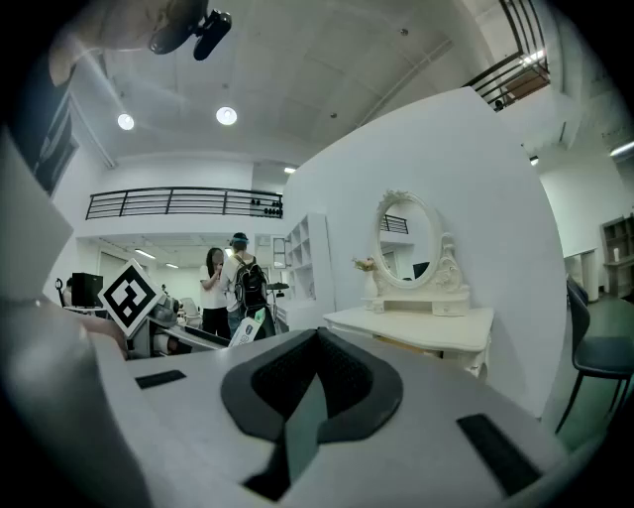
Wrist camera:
<question>What's the depth of the surface at (255, 231) in this frame? Reply in plain English.</question>
<answer>Around 3.37m.</answer>
<question>Is the surface at (184, 277) farther from the camera than the surface at (350, 225)?</question>
<answer>Yes</answer>
<question>Identify the one closer to the camera: the surface at (330, 291) or the surface at (299, 117). Reply in plain English.</question>
<answer>The surface at (330, 291) sits closer.</answer>
<question>Straight-line distance, the surface at (330, 291) to the surface at (338, 177)? Reply in plain English.</question>
<answer>About 1.34m, straight-line.</answer>
<question>Estimate how far from the lens the surface at (313, 273) is. Reply in plain English.</question>
<answer>Estimated at 1.65m.</answer>
<question>Tell me if the surface at (338, 177) is nearer to the camera than 3m.</question>
<answer>Yes</answer>
